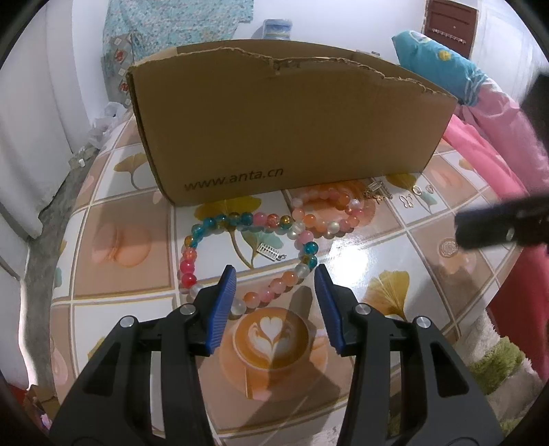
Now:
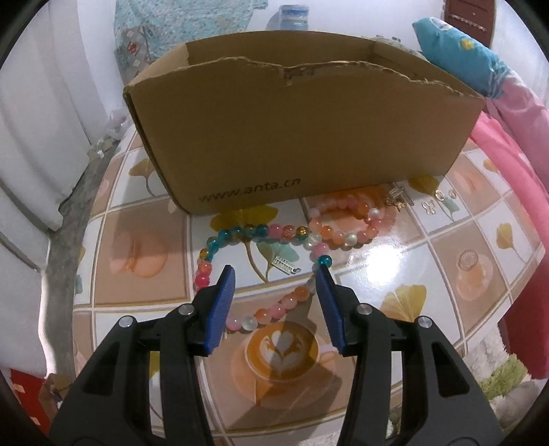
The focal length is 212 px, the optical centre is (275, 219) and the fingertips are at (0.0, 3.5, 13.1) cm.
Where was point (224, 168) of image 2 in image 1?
[212, 155]
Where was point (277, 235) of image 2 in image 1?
[261, 223]
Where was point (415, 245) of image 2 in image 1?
[394, 234]
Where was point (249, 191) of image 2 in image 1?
[234, 180]
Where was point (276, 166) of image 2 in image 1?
[261, 155]
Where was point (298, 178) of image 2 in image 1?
[281, 169]
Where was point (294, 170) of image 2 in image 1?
[278, 160]
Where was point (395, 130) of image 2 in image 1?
[372, 125]
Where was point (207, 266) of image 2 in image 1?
[192, 253]
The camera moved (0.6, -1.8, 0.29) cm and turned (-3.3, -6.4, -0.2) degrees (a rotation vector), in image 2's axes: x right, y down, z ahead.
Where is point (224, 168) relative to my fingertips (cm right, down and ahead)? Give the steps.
In image 1: (212, 155)
Lens distortion: too large to triangulate
Depth ~ 14.2 cm
Right of the camera ~ -3.6 cm
Down from the camera ~ -3.6 cm
From the fingertips = (right, down, depth) - fingertips = (-3.6, -3.6, 14.2) - (0.0, 3.5, 13.1) = (-3.6, -7.1, 1.1) cm
Between the fingers? no
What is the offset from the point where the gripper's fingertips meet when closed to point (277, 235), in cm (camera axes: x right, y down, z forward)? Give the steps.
In image 1: (261, 223)
Lens distortion: small
With the camera's turn undone = (261, 223) rotated by (3.3, 6.4, 0.2) degrees = (285, 211)
Disparity in y = 211 - 235 = -24 px
Pixels from centre = 211 - 219 = -8 px
Depth = (focal length * move down - pixels from centre * move ahead) / disparity = (212 * (-1.8) - (-8) * 0.29) / (-24) = (-381.6 - (-2.32)) / (-24) = -379.28 / (-24) = 15.8 cm
Right of the camera = (x - centre x) * depth / focal length = (277 - 275) * 15.8 / 212 = 0.1 cm
Down from the camera = (y - centre y) * depth / focal length = (235 - 219) * 15.8 / 212 = 1.2 cm
From the fingertips = (right, down, depth) - fingertips = (0.1, 1.2, 15.8) - (0.0, 3.5, 13.1) = (0.1, -2.3, 2.7) cm
Between the fingers? no
